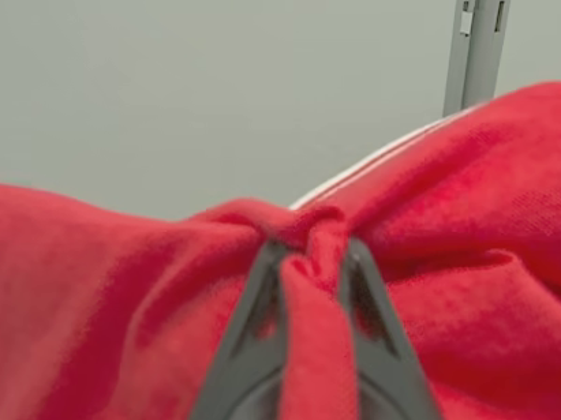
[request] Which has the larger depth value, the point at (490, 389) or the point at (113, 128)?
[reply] the point at (113, 128)
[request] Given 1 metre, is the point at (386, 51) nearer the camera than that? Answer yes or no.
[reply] yes
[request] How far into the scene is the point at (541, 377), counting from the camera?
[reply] 0.091 metres
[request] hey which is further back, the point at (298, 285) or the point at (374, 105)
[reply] the point at (374, 105)
